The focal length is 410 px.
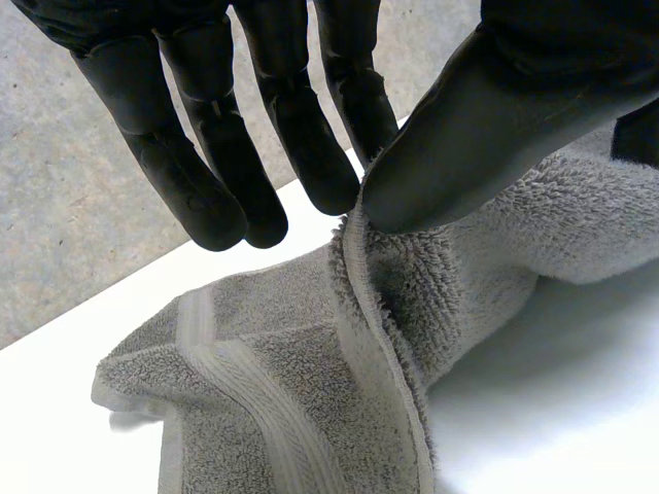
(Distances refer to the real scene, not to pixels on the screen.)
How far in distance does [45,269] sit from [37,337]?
0.103 m

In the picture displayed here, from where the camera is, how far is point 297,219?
62.2cm

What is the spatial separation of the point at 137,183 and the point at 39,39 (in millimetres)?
233

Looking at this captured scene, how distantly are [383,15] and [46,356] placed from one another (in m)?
0.887

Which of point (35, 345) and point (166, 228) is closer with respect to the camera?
point (35, 345)

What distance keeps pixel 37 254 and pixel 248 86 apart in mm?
447

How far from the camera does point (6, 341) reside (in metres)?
0.605

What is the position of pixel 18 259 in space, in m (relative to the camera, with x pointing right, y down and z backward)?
(-0.466, 0.014, -0.597)

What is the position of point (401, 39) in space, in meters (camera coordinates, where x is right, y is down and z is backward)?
(0.161, -0.480, -0.914)

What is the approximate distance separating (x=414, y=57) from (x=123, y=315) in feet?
2.707

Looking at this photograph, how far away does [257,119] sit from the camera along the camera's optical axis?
2.504 ft

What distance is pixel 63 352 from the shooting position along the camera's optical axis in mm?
515

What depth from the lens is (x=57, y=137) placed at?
60.0 centimetres

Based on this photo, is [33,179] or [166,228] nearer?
[33,179]

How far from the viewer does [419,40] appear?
94.4cm

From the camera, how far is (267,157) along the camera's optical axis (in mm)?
787

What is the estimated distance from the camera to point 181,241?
2.373 feet

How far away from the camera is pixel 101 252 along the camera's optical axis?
2.154ft

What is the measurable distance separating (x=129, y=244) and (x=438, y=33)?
84.4cm

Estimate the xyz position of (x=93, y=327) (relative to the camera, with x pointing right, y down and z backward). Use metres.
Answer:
(-0.326, 0.106, -0.551)
